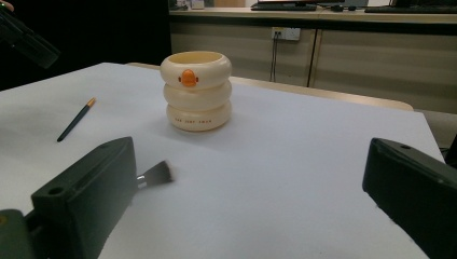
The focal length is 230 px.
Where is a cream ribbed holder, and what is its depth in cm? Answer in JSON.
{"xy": [195, 71], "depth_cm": 30.0}
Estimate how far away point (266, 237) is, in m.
0.197
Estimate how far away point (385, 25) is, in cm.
96.0
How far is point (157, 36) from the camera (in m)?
1.434
